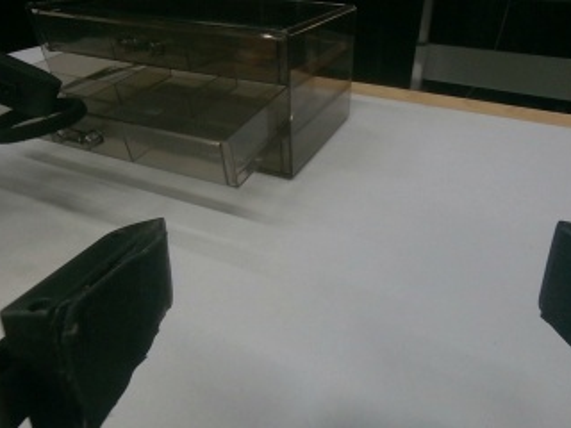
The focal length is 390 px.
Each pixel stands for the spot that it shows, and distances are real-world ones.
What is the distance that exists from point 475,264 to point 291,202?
0.408 feet

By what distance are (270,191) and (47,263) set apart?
0.142 m

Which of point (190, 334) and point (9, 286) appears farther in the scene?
point (9, 286)

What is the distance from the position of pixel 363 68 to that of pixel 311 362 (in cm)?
180.5

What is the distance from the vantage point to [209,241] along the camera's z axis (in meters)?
0.241

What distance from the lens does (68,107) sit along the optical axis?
0.768 ft

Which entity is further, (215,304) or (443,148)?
(443,148)

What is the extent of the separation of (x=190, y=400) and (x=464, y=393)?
0.114m

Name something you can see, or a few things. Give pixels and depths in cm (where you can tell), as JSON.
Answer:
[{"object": "box", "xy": [207, 54], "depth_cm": 26.6}, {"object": "ring", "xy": [33, 120]}]

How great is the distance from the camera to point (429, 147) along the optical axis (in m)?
0.329

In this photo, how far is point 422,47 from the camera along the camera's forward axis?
156.6 cm

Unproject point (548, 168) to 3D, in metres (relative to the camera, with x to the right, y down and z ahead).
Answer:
(0.212, -0.037, 0.295)

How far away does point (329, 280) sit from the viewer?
21.1 centimetres

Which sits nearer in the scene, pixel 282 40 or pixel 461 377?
pixel 461 377

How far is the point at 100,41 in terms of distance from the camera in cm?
30.8

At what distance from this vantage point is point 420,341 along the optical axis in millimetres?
177

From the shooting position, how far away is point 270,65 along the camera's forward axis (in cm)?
24.9

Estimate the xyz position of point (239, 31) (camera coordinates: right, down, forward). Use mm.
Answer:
(-28, -114, 244)
